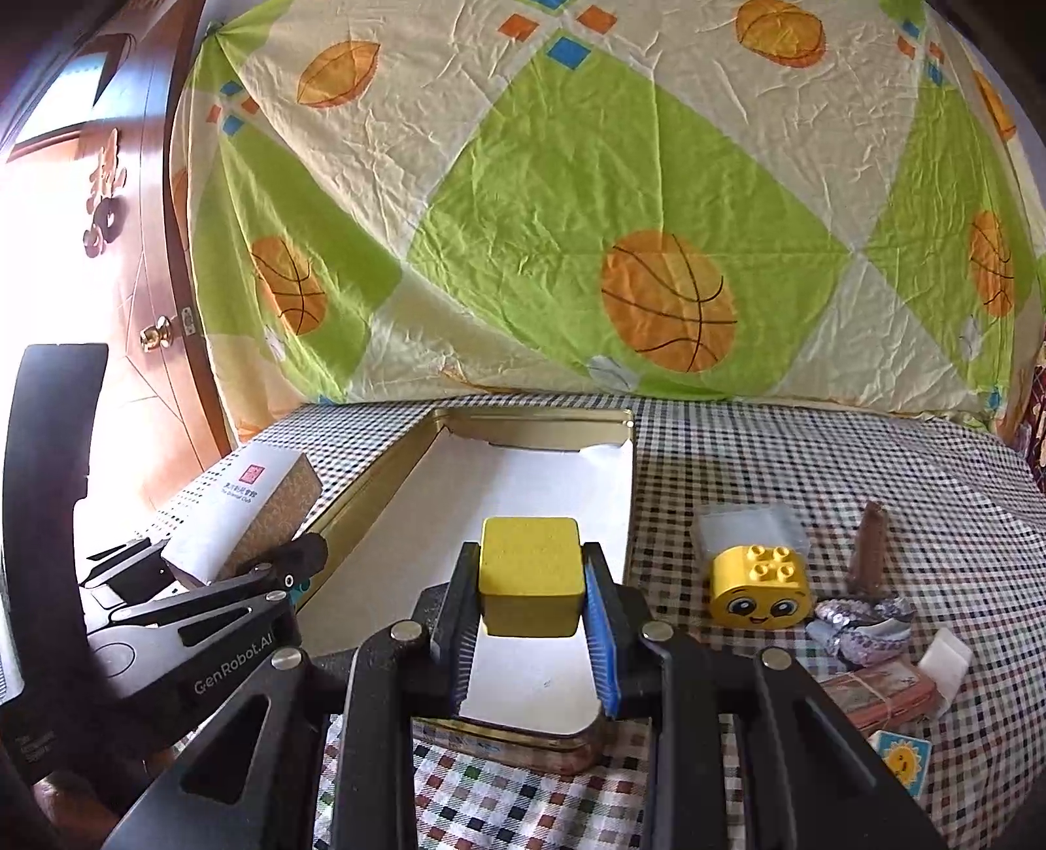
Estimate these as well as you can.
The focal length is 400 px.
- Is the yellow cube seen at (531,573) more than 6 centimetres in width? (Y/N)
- N
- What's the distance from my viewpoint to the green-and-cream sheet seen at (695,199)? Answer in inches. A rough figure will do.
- About 13 inches from the camera.
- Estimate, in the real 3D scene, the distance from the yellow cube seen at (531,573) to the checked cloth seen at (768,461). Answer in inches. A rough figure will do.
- About 13 inches, straight-line.
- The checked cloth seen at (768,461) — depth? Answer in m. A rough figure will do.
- I'd say 0.34 metres.
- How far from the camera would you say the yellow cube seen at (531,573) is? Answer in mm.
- It's about 104 millimetres away.
